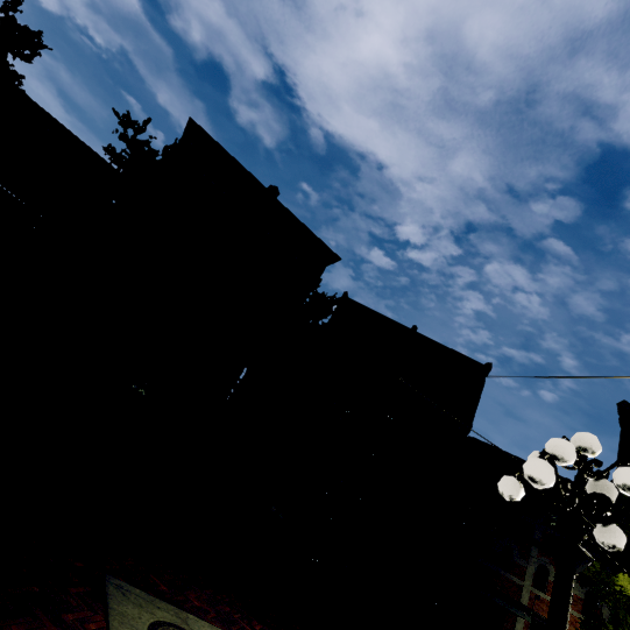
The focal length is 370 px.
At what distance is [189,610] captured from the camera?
534 cm

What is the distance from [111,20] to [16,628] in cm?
10500

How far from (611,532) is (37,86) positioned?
10273 cm

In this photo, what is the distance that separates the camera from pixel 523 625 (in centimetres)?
1820

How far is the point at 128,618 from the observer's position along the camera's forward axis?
4108 millimetres

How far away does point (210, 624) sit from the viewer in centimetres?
529

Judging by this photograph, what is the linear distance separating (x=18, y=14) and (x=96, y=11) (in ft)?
47.1

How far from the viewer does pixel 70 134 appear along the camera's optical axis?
15873 mm

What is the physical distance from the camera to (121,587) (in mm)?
4663

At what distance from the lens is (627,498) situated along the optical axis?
16.6 m

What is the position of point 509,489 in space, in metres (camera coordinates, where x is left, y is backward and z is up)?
(-2.04, -4.20, -1.82)

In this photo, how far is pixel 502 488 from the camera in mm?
4256

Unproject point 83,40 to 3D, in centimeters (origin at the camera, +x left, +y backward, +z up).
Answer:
(4909, -7250, 5828)

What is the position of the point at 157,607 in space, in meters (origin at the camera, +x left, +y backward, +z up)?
(2.00, -4.78, -3.63)

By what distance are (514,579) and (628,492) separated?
66.2ft

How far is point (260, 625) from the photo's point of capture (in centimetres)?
657
